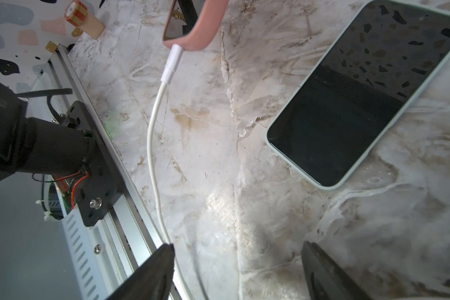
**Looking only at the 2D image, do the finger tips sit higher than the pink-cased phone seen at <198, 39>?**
no

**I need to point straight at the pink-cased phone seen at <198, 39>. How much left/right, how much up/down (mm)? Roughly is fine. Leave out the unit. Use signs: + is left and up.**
[+23, +97]

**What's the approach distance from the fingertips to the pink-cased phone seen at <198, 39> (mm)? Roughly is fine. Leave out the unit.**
43

